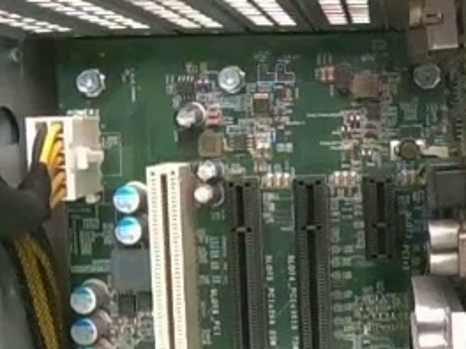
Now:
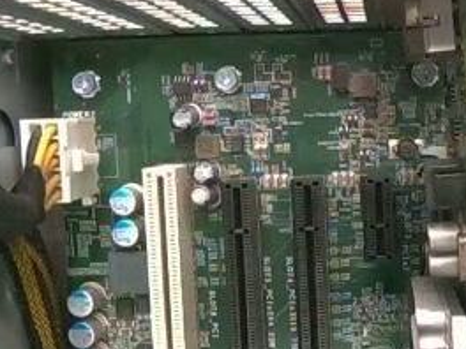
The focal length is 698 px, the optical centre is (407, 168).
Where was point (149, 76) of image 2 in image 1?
[153, 75]
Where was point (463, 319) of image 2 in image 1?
[462, 316]
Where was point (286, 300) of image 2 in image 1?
[288, 298]
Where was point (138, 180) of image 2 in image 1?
[142, 178]
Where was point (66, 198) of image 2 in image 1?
[70, 195]
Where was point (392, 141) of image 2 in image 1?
[394, 142]
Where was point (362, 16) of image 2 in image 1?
[366, 17]
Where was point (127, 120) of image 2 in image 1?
[132, 119]
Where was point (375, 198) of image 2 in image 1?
[376, 198]
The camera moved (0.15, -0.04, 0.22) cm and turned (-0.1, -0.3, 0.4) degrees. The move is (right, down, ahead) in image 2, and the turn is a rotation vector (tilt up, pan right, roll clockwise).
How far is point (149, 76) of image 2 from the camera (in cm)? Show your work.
Match in image 1: (153, 75)
Lens distortion: small
With the camera's turn undone = (153, 75) rotated by (0.1, 0.3, -0.4) degrees = (156, 76)
Parallax in x = 156 − 149 = 7 px, too small to triangulate
Depth ≈ 20.5 cm
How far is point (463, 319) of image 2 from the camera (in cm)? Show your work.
Match in image 1: (462, 316)
Lens distortion: small
With the camera's turn undone = (462, 316) rotated by (0.1, 0.3, -0.4) degrees = (467, 314)
Parallax in y = 314 − 319 = -5 px, too small to triangulate
Depth ≈ 14.2 cm
